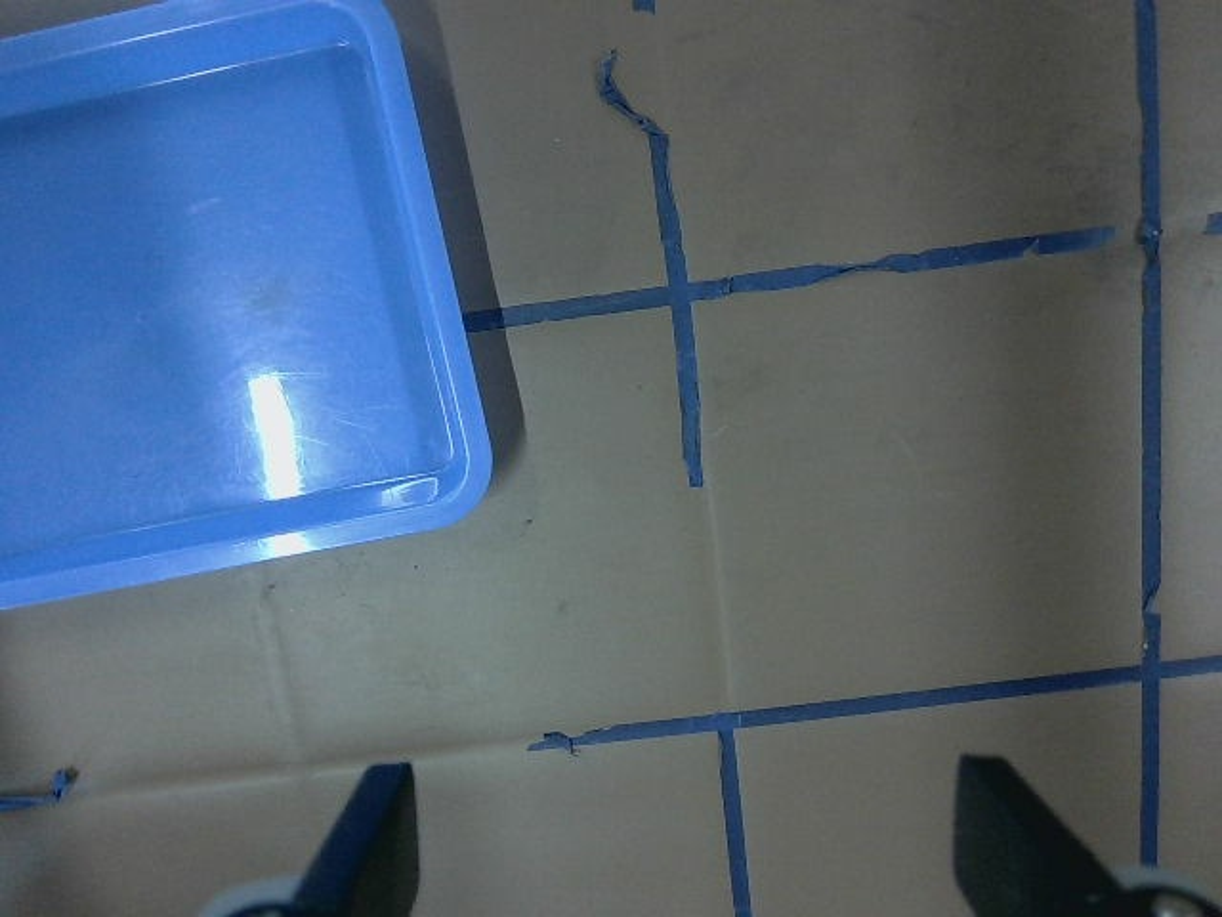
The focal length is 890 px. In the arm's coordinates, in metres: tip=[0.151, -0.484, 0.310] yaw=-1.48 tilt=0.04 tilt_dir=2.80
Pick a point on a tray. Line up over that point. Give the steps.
Tray: at (459, 383)
Where the gripper would land: (648, 481)
Error right in the image ≈ -0.092 m
Error up in the image ≈ 0.057 m
Image right, in the arm's axes = (cos(yaw), sin(yaw)) = (cos(-1.48), sin(-1.48)) = (0.091, -0.996)
Image up, in the arm's axes = (-sin(yaw), cos(yaw)) = (0.996, 0.091)
Move = error right × image right + error up × image up = -0.092 × (0.091, -0.996) + 0.057 × (0.996, 0.091) = (0.048, 0.097) m
Goal = tip + move = (0.151, -0.484) + (0.048, 0.097) = (0.199, -0.387) m
Distance to move = √(0.048² + 0.097²) = 0.108 m
Lined up before the move (within 0.02 m)? 0.108 ≥ 0.02, so no
